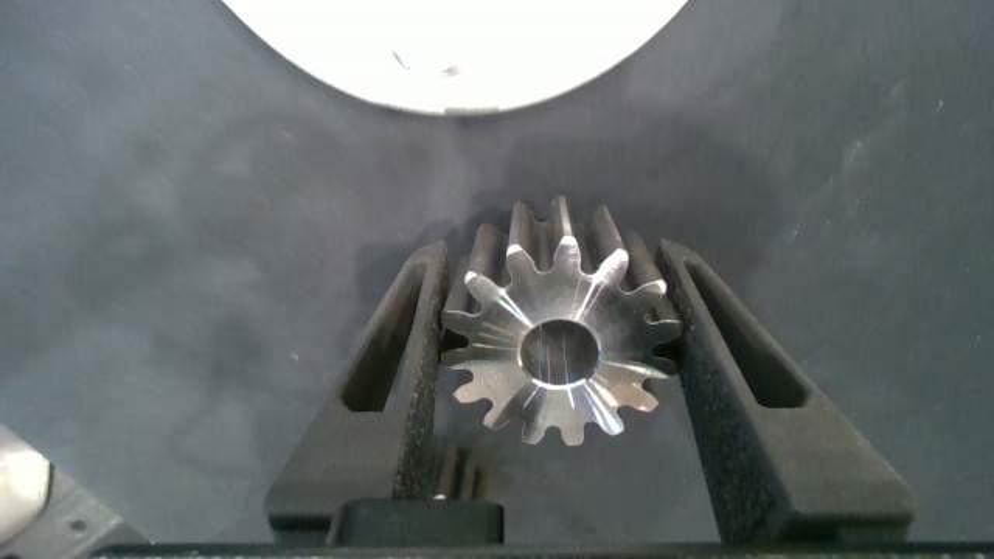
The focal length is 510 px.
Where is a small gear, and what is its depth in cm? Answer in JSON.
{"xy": [561, 311], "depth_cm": 10.1}
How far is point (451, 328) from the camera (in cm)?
10.2
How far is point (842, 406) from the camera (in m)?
0.159
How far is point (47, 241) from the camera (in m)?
0.153
